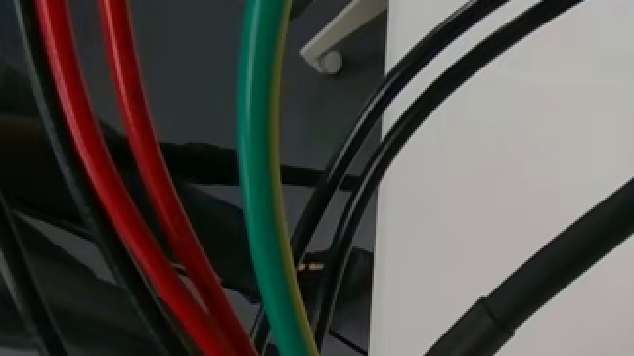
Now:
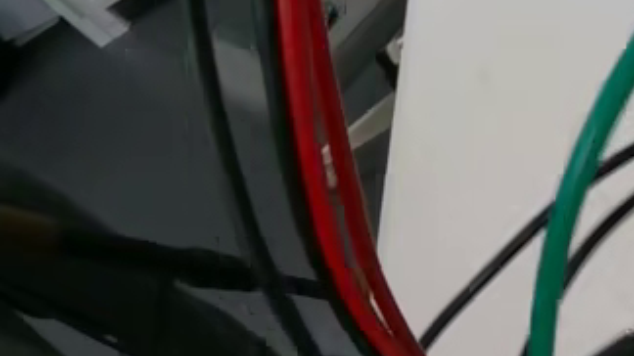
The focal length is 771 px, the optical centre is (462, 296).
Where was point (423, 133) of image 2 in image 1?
[425, 3]
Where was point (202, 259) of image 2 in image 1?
[206, 154]
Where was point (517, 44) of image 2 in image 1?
out of view
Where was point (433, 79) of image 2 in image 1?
out of view
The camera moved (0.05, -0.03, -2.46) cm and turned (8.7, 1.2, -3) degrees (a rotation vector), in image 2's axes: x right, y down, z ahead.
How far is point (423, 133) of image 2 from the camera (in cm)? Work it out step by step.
Match in image 1: (425, 3)
Lens distortion: small
Corrected for the turn = (425, 3) rotated by (-8.7, -1.2, 3) degrees = (423, 128)
Parallax in y = 128 − 133 = -5 px, too small to triangulate
Depth by eye ≈ 60.5 cm
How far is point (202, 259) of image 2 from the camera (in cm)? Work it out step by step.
Match in image 1: (206, 154)
Lens distortion: small
Corrected for the turn = (206, 154) rotated by (-8.7, -1.2, 3) degrees = (197, 259)
Parallax in x = 197 − 202 = -5 px, too small to triangulate
Depth by eye ≈ 107.2 cm
